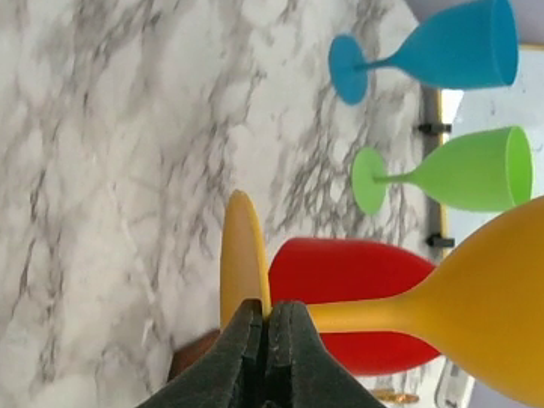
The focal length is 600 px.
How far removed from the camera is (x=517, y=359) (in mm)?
167

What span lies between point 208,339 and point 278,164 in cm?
17.1

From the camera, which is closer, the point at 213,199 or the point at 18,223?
the point at 18,223

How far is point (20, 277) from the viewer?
13.56 inches

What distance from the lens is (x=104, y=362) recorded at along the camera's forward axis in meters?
0.385

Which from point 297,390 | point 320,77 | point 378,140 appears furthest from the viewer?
point 378,140

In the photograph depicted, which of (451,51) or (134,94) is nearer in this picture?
(134,94)

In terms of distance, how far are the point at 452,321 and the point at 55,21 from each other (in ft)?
1.011

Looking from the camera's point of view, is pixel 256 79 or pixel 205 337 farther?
pixel 256 79

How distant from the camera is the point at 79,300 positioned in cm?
37.3

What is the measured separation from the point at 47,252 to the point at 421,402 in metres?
0.553

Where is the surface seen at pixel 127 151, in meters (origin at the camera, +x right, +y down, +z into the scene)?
(-0.097, -0.035, 0.408)

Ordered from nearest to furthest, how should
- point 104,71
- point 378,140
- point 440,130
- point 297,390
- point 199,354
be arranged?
point 297,390
point 104,71
point 199,354
point 378,140
point 440,130

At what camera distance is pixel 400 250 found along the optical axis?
326 millimetres

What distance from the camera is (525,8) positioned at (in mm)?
762

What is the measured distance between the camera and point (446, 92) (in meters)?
0.751

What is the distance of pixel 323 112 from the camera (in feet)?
1.945

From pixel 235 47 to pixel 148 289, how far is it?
0.213 metres

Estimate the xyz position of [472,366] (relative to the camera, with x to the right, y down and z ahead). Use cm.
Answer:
(6.1, 5.0, 17.7)

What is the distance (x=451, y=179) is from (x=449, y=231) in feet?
0.682

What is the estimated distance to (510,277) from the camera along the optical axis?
6.61 inches

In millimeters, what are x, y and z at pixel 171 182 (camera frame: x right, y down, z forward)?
(-73, -15, 436)

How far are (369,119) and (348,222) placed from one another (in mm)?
124
